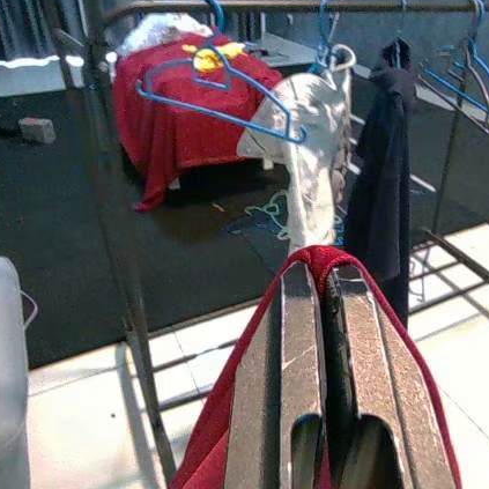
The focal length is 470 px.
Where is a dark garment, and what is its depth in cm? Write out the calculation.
Location: (377, 222)
Opposite edges: (357, 180), (409, 182)
Size in pixels = sqrt((409 - 357)**2 + (182 - 180)**2) = 52 px
Actual size ~ 9.0 cm
Depth = focal length * actual size / size in pixels = 470 * 9.0 / 52 = 81.3 cm
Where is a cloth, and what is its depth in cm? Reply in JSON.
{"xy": [315, 98], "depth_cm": 72.0}
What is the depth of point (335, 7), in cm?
67.1
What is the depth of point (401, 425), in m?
0.067
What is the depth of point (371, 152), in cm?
80.7
